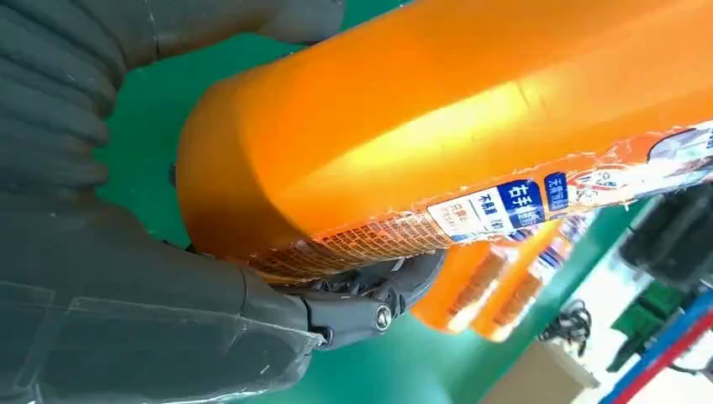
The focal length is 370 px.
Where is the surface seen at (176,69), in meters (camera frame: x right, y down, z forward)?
(-0.085, -0.063, 0.169)

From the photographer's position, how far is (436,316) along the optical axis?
0.981 feet

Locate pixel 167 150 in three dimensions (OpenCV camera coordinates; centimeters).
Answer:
(-9.7, -2.8, 18.5)

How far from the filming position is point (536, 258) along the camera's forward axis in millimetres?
355

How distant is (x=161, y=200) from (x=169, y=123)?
0.144 ft

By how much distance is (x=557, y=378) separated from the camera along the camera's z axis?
682mm

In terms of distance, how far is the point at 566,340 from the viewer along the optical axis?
0.730 metres

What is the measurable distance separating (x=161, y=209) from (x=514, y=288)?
0.317 m

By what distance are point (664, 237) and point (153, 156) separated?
82.7cm

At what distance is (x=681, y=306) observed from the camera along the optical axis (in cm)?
192.7

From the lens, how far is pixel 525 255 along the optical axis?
0.347 metres

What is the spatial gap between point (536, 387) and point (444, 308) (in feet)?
1.821

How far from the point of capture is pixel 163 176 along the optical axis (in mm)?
190

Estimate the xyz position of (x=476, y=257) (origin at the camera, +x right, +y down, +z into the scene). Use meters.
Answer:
(0.096, 0.042, 0.291)

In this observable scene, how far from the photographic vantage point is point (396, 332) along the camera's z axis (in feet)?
1.328

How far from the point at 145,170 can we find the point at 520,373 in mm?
779

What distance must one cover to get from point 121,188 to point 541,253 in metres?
0.349

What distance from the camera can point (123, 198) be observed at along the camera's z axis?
0.605ft
